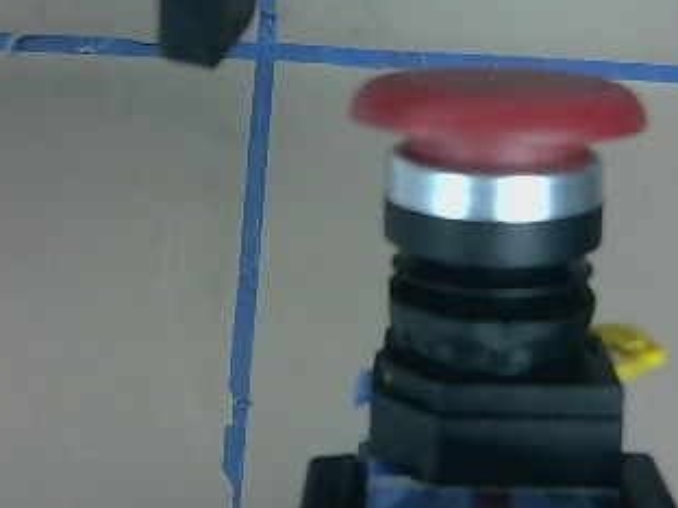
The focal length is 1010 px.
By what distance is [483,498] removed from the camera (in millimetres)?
132

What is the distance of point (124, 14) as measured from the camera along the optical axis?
1.747 feet

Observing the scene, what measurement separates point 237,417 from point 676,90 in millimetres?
281

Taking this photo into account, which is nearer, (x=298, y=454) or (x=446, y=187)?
(x=446, y=187)

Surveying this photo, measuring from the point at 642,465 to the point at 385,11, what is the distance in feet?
1.347

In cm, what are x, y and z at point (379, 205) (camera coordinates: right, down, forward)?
(2.0, -2.5, 51.2)

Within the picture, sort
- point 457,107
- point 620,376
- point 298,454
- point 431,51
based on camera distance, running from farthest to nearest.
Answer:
point 431,51
point 298,454
point 620,376
point 457,107

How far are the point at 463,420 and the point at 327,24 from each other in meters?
0.425

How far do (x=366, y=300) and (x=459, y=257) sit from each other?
14.96 inches

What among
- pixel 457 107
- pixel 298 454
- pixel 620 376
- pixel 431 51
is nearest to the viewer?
pixel 457 107

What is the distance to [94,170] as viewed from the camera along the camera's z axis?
0.518 metres

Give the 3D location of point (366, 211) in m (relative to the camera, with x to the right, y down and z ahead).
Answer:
(0.014, -0.022, 0.511)

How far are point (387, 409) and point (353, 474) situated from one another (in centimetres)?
2.1

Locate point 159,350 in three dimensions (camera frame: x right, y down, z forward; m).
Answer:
(-0.086, 0.046, 0.502)

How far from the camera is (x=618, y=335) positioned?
0.146 meters

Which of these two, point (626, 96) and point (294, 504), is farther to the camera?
point (294, 504)

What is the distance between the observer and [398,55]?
1.725ft

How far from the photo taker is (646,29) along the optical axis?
0.526 m

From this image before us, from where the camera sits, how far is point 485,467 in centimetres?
13.1

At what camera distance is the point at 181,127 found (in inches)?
20.52

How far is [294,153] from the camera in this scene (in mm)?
518

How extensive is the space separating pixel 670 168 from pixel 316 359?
20.6 centimetres
